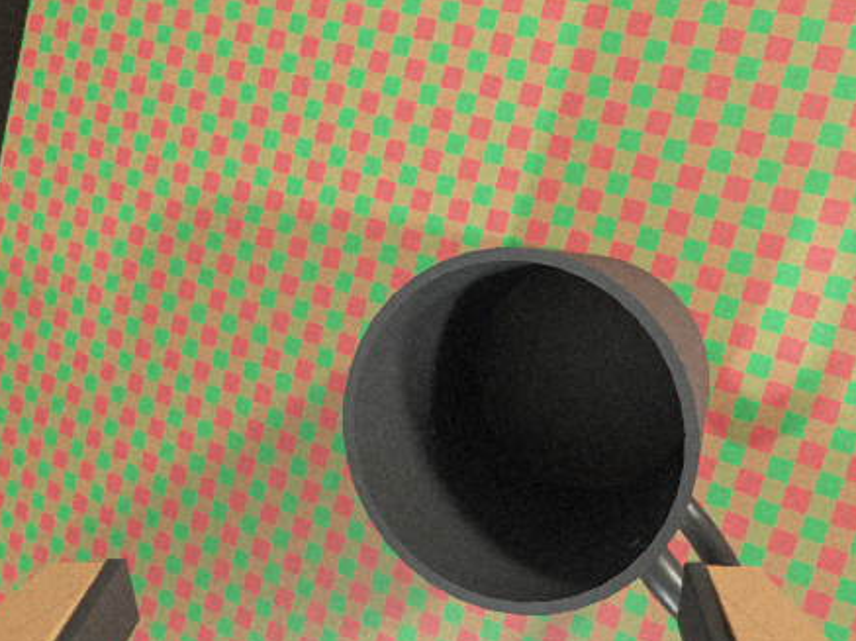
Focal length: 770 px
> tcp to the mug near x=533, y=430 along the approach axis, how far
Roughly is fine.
Approximately 16 cm
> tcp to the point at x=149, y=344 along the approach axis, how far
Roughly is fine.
Approximately 22 cm
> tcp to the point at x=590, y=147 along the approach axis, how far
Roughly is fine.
Approximately 19 cm
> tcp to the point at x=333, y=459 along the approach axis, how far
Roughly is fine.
Approximately 18 cm
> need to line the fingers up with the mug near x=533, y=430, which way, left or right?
Right
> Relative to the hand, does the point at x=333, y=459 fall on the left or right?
Left
